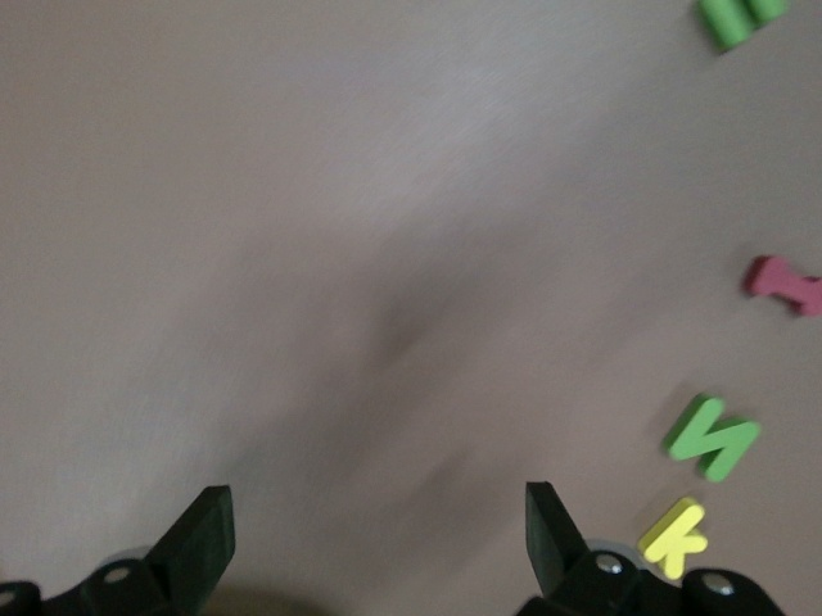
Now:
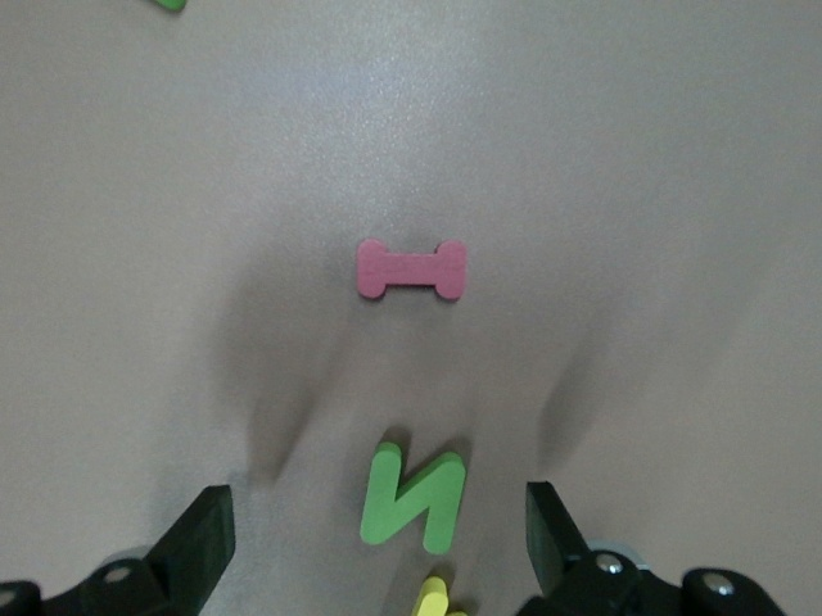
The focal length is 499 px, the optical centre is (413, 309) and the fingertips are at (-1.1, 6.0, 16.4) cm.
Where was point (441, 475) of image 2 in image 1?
[741, 429]
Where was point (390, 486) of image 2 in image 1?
[705, 424]
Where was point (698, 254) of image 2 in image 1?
out of view
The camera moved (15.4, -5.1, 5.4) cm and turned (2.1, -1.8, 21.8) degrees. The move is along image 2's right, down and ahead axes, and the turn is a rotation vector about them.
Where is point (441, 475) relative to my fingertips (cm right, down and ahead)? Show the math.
In image 1: (741, 429)
Lens distortion: small
With the camera's turn undone = (741, 429) rotated by (-2.1, 1.8, -21.8) degrees = (791, 313)
Shift in x = 791 − 441 = 350 px
Pixels from centre = 791 − 413 = 378 px
Depth = (focal length × move right − pixels from centre × move ahead) ÷ shift = (499 × 15.4 − 378 × 5.4) ÷ 350 = (7684.6 − 2041.2) ÷ 350 = 5643.4 ÷ 350 = 16.1 cm
Right of the camera = (x − centre x) × depth ÷ focal length = (441 − 413) × 16.1 ÷ 499 = 0.9 cm
Down from the camera = (y − centre y) × depth ÷ focal length = (475 − 309) × 16.1 ÷ 499 = 5.4 cm
From the fingertips = (right, down, depth) − fingertips = (0.9, 5.4, 16.1) − (-1.1, 6.0, 16.4) = (2.0, -0.6, -0.3) cm
Would closing now pinch that exact spot? yes
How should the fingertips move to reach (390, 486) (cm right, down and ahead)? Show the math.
In image 1: (705, 424)
Lens distortion: small
With the camera's turn undone = (705, 424) rotated by (-2.1, 1.8, -21.8) degrees = (754, 322)
Shift in x = 754 − 390 = 364 px
Pixels from centre = 754 − 413 = 341 px
Depth = (focal length × move right − pixels from centre × move ahead) ÷ shift = (499 × 15.4 − 341 × 5.4) ÷ 364 = (7684.6 − 1841.4) ÷ 364 = 5843.2 ÷ 364 = 16.1 cm
Right of the camera = (x − centre x) × depth ÷ focal length = (390 − 413) × 16.1 ÷ 499 = -0.7 cm
Down from the camera = (y − centre y) × depth ÷ focal length = (486 − 309) × 16.1 ÷ 499 = 5.7 cm
From the fingertips = (right, down, depth) − fingertips = (-0.7, 5.7, 16.1) − (-1.1, 6.0, 16.4) = (0.4, -0.3, -0.3) cm
Would closing now pinch that exact spot? yes
